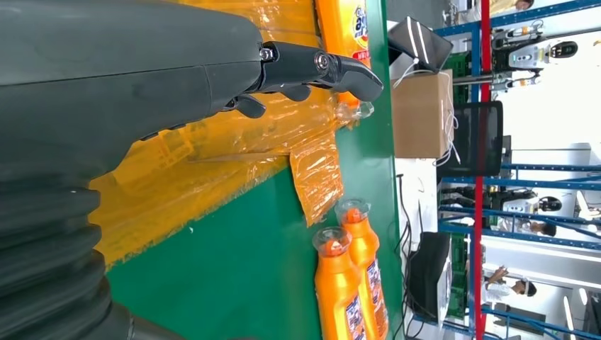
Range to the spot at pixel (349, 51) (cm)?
Around 41.3 centimetres.
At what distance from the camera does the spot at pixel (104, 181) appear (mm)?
Close to 223 millimetres.
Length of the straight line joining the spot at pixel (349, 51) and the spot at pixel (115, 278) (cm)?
Best guess: 36.9 centimetres.
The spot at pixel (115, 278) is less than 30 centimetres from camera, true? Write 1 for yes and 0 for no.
1
